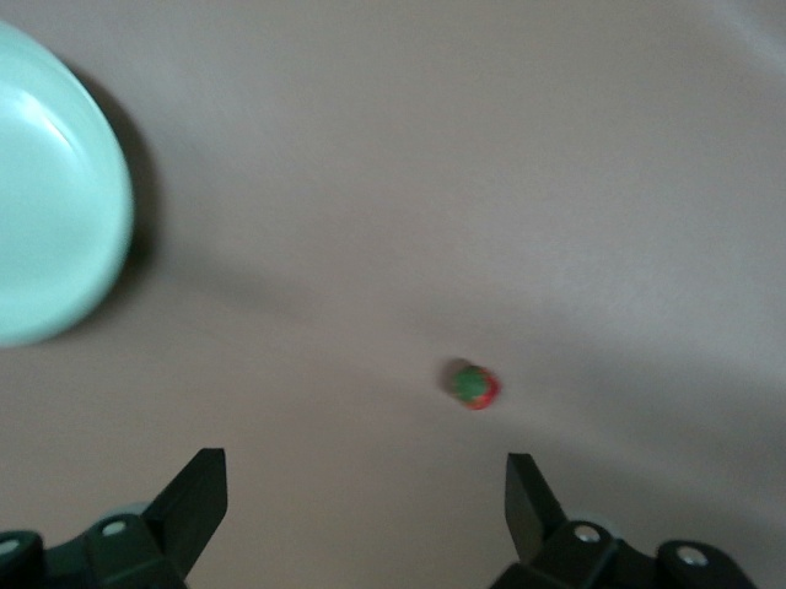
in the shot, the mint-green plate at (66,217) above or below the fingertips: above
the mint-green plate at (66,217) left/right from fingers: left: 8 in
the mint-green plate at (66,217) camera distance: 12 in
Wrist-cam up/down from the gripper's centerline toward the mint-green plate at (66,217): up
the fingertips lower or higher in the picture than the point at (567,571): higher
